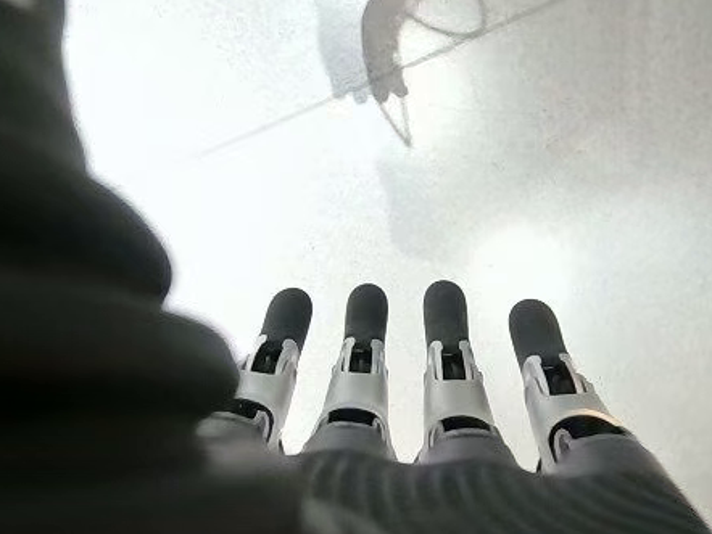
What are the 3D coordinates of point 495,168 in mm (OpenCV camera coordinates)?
(141, -101, 510)

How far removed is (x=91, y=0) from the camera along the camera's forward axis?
0.475 m

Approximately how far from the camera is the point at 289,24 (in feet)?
1.549

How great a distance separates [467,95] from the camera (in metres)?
0.486

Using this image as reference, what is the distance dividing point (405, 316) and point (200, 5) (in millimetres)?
368

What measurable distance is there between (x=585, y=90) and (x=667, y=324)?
0.280 m

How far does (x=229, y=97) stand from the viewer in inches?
19.61

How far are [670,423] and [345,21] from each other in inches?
23.21

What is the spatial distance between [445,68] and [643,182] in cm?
22.9

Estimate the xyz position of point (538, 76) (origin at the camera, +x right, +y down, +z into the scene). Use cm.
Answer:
(17.1, -17.9, 47.6)

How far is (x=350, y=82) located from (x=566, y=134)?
0.215 meters

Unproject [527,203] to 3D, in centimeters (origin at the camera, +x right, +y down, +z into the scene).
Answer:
(17.8, -6.6, 52.3)

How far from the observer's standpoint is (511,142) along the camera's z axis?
1.640 feet

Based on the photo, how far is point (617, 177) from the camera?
507 mm

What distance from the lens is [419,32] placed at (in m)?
0.468

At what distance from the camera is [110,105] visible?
50.7cm

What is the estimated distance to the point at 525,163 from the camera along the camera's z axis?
19.95 inches

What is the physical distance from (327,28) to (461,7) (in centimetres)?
12.1
